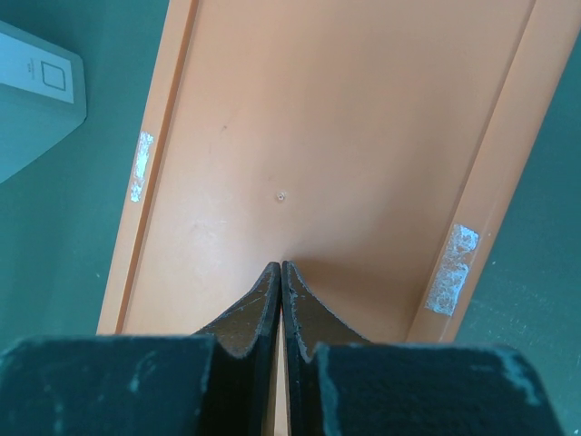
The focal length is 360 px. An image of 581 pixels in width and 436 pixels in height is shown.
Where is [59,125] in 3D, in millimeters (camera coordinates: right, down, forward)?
(-258, -106, 393)

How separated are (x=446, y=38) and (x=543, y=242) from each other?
0.586 feet

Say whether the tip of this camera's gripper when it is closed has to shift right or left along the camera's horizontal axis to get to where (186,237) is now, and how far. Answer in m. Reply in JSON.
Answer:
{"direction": "left", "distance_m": 0.046}

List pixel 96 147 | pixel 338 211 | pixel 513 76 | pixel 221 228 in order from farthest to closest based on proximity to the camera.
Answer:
1. pixel 96 147
2. pixel 221 228
3. pixel 338 211
4. pixel 513 76

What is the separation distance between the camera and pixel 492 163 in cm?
11.5

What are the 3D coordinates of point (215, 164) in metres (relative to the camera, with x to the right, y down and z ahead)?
(-0.034, -0.026, 0.163)

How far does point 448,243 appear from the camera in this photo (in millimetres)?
121

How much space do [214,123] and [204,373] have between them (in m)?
0.146

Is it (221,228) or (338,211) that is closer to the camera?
(338,211)

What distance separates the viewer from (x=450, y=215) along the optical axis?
0.124 meters

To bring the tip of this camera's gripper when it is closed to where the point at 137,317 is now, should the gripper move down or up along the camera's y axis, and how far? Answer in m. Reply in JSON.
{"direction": "down", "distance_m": 0.030}

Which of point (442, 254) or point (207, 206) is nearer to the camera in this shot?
point (442, 254)

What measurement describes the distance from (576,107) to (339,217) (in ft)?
0.654

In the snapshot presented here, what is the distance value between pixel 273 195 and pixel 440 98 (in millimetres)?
74

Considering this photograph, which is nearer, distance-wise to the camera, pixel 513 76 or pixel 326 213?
pixel 513 76

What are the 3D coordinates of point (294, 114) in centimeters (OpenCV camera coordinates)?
(0.2, -4.4, 14.7)

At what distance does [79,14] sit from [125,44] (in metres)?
0.084

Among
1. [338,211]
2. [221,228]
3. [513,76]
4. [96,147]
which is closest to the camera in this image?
[513,76]

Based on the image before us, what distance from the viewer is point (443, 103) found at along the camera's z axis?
0.407 ft

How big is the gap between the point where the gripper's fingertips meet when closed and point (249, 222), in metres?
0.026

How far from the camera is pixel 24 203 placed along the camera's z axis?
44.2cm

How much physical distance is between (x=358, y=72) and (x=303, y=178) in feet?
0.151

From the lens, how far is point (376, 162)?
134mm

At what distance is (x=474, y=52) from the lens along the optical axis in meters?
0.120

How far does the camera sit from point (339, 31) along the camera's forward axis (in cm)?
13.8

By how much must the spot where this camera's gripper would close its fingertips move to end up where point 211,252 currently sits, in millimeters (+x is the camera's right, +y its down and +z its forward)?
(-33, -5, 17)

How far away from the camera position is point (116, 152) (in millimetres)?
382
